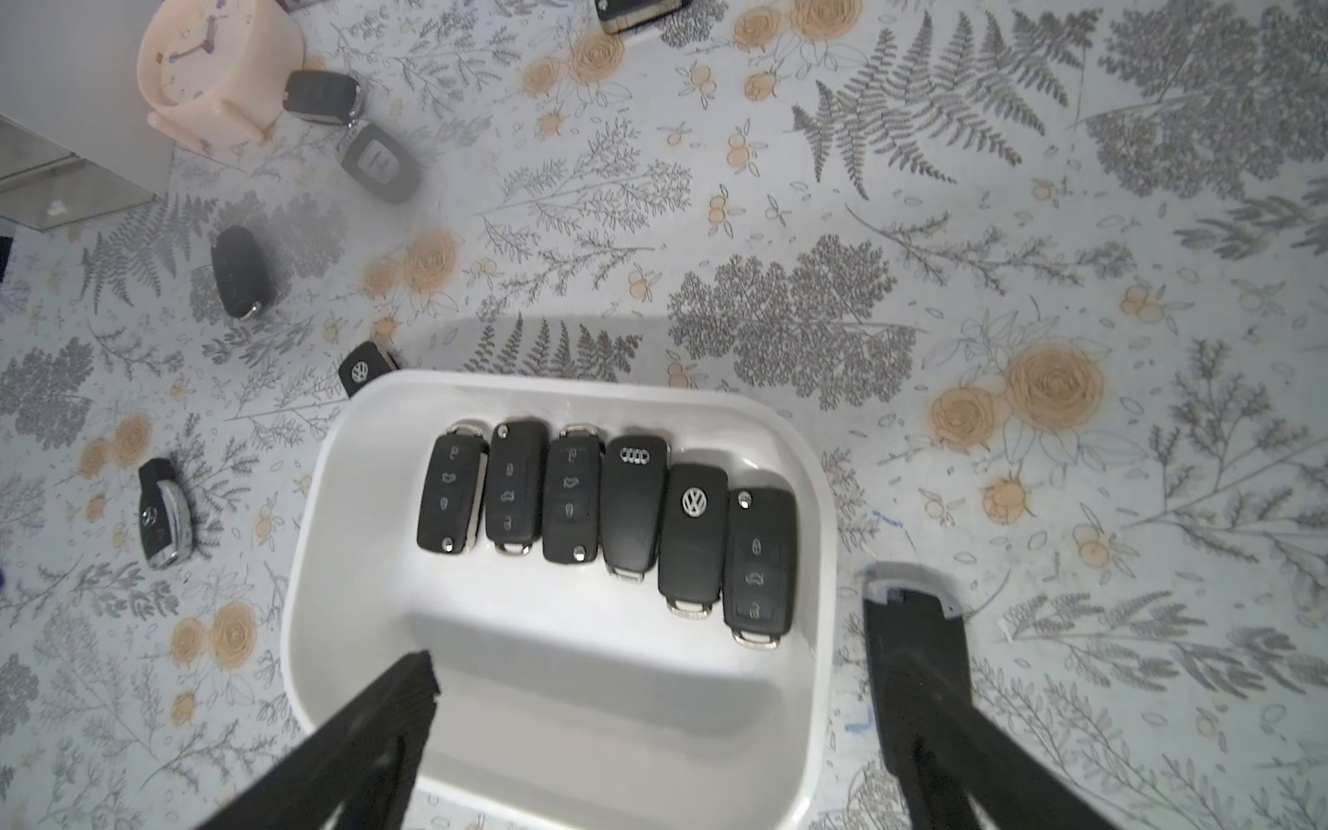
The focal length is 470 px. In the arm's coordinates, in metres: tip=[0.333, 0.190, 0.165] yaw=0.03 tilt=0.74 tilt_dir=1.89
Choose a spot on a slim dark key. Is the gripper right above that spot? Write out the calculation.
Slim dark key: at (763, 508)
Where the gripper would land: (729, 599)
Gap right in the image ≈ 0.018 m
Gap up in the image ≈ 0.038 m
Image right, in the arm's axes = (cos(yaw), sin(yaw)) = (cos(0.03), sin(0.03)) = (1.000, 0.030)
Image up, in the arm's axes = (-sin(yaw), cos(yaw)) = (-0.030, 1.000)
Move = gap right × image right + gap up × image up = 0.018 × (1.000, 0.030) + 0.038 × (-0.030, 1.000) = (0.017, 0.039) m
Target = tip + move = (0.333, 0.190) + (0.017, 0.039) = (0.350, 0.229) m
Length of the move = √(0.017² + 0.039²) = 0.043 m
Lined up (within 0.02 m)? 0.043 ≥ 0.02, so no
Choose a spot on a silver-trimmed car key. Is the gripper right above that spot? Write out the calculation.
Silver-trimmed car key: at (458, 462)
Where the gripper would land: (729, 599)
Gap right in the image ≈ -0.152 m
Gap up in the image ≈ 0.065 m
Image right, in the arm's axes = (cos(yaw), sin(yaw)) = (cos(0.03), sin(0.03)) = (1.000, 0.030)
Image up, in the arm's axes = (-sin(yaw), cos(yaw)) = (-0.030, 1.000)
Move = gap right × image right + gap up × image up = -0.152 × (1.000, 0.030) + 0.065 × (-0.030, 1.000) = (-0.154, 0.060) m
Target = tip + move = (0.333, 0.190) + (-0.154, 0.060) = (0.179, 0.250) m
Length of the move = √((-0.154)² + 0.060²) = 0.165 m
Lined up (within 0.02 m)? 0.165 ≥ 0.02, so no
